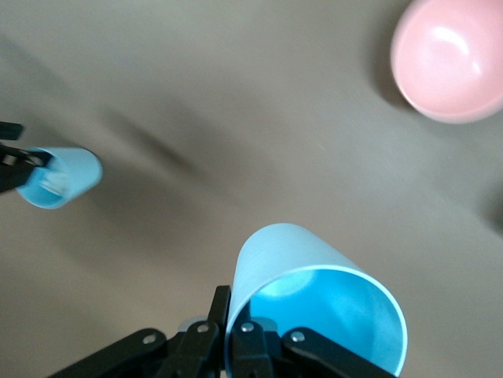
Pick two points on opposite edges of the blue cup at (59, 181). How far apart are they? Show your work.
Actual span ≈ 7.6 cm
Endpoints: (59, 147), (59, 206)
Apparent span = 206 − 147 = 59 px
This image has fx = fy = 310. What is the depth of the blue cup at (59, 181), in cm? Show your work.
Depth = focal length × actual span ÷ apparent span = 310 × 7.6 ÷ 59 = 39.9 cm
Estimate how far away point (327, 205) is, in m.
0.424
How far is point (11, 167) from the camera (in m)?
0.327
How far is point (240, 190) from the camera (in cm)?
43.3
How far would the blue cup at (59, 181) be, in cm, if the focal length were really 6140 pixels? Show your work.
Depth = focal length × actual span ÷ apparent span = 6140 × 7.6 ÷ 59 = 790.9 cm
